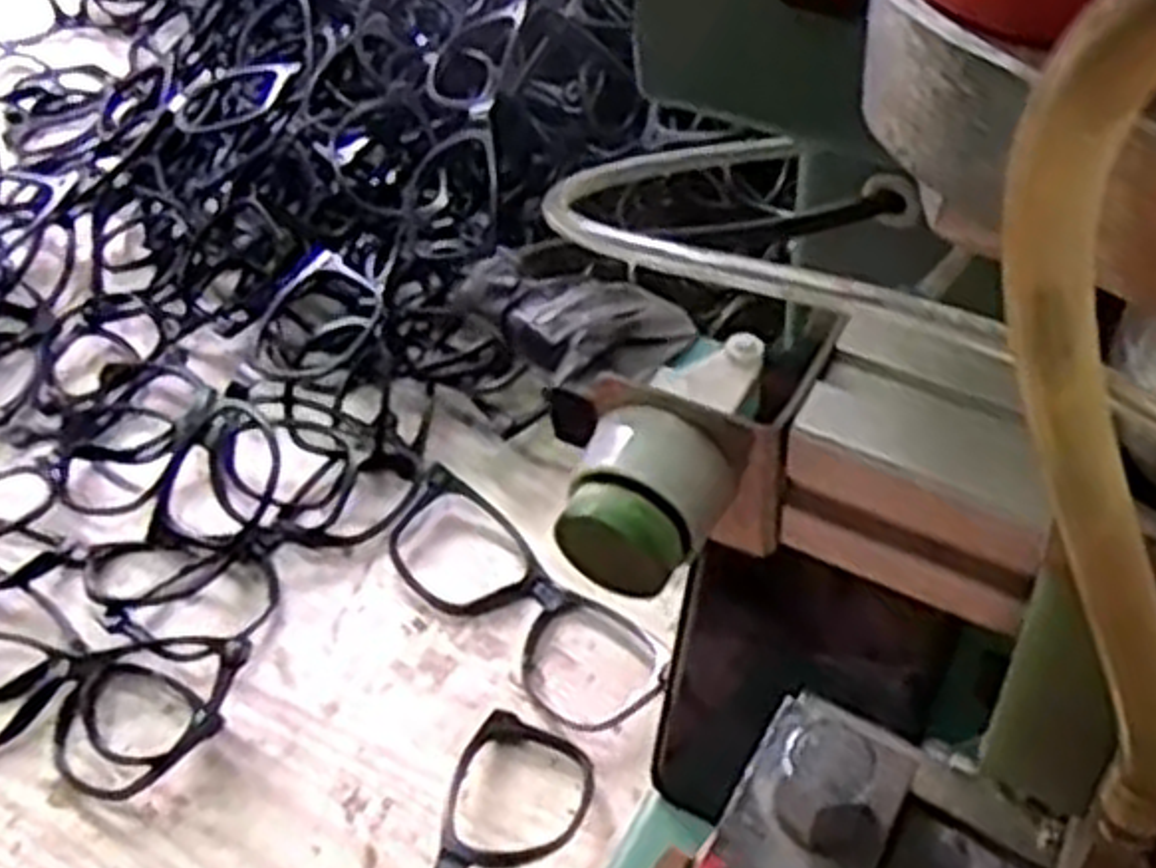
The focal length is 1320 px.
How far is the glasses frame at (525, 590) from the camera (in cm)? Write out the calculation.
Endpoints: (402, 510), (640, 712)
True size ≈ 13.0 cm
Size in the image = √((640 - 402)² + (712 - 510)²) = 312 px
Distance from the camera = focal length · true size / size in the image = 1320 · 13.0 / 312 = 55.0 cm
